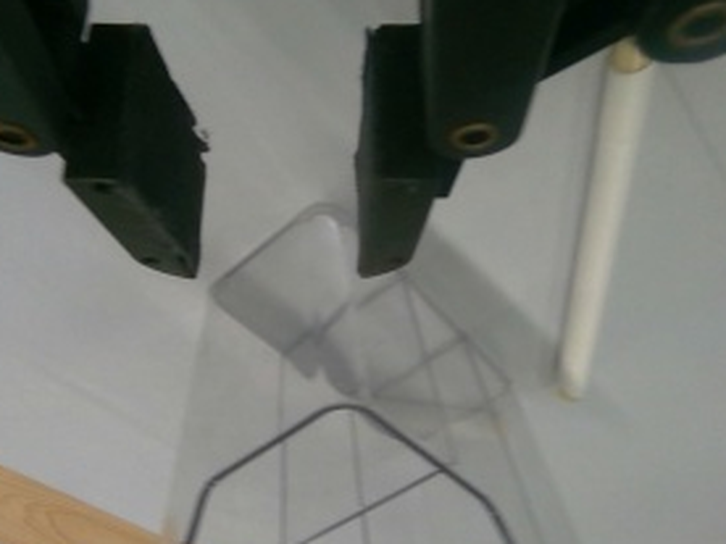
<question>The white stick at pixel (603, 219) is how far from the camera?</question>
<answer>About 7.7 inches.</answer>
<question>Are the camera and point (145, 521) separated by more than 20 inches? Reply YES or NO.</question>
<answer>NO</answer>
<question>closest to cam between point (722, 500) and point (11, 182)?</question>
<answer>Going with point (11, 182).</answer>
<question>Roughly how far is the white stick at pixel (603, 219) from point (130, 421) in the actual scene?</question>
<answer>Straight line: 7.9 inches.</answer>
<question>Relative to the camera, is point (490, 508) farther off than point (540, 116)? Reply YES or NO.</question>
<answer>NO</answer>
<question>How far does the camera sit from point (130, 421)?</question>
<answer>Estimated at 9.3 inches.</answer>
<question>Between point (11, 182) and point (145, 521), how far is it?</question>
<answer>My estimate is 7.5 inches.</answer>
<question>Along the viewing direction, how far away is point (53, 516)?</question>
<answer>I'd say 12.0 inches.</answer>
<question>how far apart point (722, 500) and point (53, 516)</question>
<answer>Roughly 14.4 inches.</answer>
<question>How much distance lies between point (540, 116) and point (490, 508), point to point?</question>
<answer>Roughly 4.5 inches.</answer>
